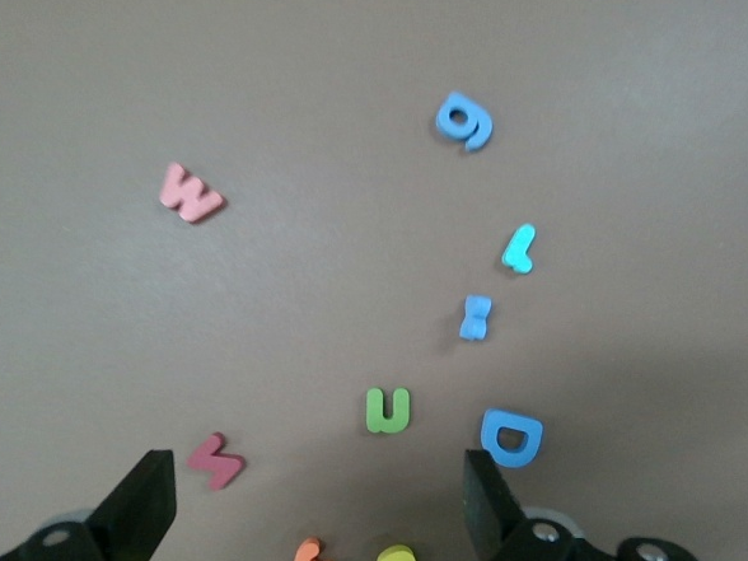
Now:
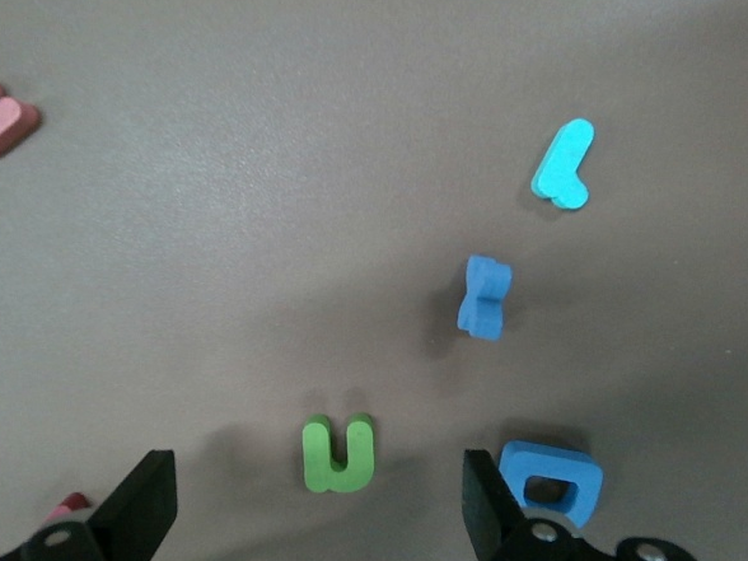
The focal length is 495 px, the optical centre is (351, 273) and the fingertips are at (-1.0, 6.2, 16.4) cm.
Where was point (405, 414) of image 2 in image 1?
[428, 386]
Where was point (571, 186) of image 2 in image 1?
[523, 260]
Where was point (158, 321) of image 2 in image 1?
[283, 325]
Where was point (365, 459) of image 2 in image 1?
[404, 412]
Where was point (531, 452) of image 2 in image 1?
[500, 412]
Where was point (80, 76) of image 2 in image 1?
[251, 182]
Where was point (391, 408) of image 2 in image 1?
[419, 383]
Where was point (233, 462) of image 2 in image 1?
[323, 413]
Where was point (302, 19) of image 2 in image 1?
[376, 162]
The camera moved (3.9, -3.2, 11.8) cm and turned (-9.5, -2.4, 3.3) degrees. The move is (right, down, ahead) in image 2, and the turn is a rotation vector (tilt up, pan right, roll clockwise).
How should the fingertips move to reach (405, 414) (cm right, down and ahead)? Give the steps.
In image 1: (428, 386)
Lens distortion: small
Corrected for the turn = (428, 386) rotated by (9.5, 2.4, -3.3) degrees = (451, 298)
Disparity in y = 298 − 414 = -116 px
Pixels from centre = 298 − 273 = 25 px
Depth = (focal length × move down − pixels from centre × move ahead) ÷ disparity = (495 × (-3.2) − 25 × 11.8) ÷ (-116) = (-1584 − 295) ÷ (-116) = -1879 ÷ (-116) = 16.2 cm
Right of the camera = (x − centre x) × depth ÷ focal length = (405 − 351) × 16.2 ÷ 495 = 1.8 cm
Down from the camera = (y − centre y) × depth ÷ focal length = (414 − 273) × 16.2 ÷ 495 = 4.6 cm
From the fingertips = (right, down, depth) − fingertips = (1.8, 4.6, 16.2) − (-1.0, 6.2, 16.4) = (2.8, -1.6, -0.2) cm
Between the fingers? maybe
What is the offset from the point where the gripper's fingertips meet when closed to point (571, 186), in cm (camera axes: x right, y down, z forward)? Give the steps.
In image 1: (523, 260)
Lens distortion: small
Corrected for the turn = (523, 260) rotated by (9.5, 2.4, -3.3) degrees = (547, 165)
Disparity in x = 547 − 571 = -24 px
Pixels from centre = 547 − 351 = 196 px
Depth = (focal length × move right − pixels from centre × move ahead) ÷ disparity = (495 × 3.9 − 196 × 11.8) ÷ (-24) = (1930.5 − 2312.8) ÷ (-24) = -382.3 ÷ (-24) = 15.9 cm
Right of the camera = (x − centre x) × depth ÷ focal length = (571 − 351) × 15.9 ÷ 495 = 7.1 cm
Down from the camera = (y − centre y) × depth ÷ focal length = (186 − 273) × 15.9 ÷ 495 = -2.8 cm
From the fingertips = (right, down, depth) − fingertips = (7.1, -2.8, 15.9) − (-1.0, 6.2, 16.4) = (8.1, -9.0, -0.5) cm
Between the fingers? no
